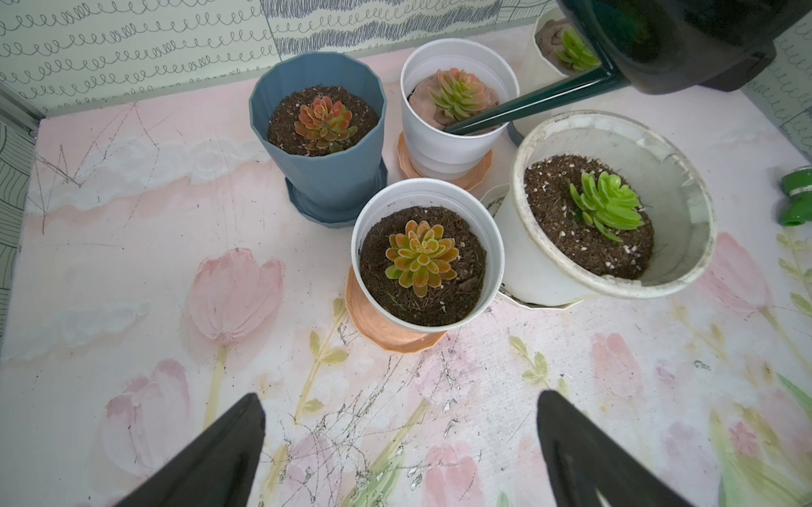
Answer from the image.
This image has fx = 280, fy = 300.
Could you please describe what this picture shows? Several small potted succulents stand on a worn, floral-patterned surface, with a dark green spouted object reaching in from the top right and two dark gripper fingers at the bottom edge.
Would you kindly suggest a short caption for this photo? Potted succulents gathered on a flowery tabletop.
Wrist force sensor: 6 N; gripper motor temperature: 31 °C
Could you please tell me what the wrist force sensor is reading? It reads 6 N.
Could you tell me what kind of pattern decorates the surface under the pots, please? It has a pattern of soft pink tulip-like flowers with green stems and leaves.
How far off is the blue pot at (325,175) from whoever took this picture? 28.2cm.
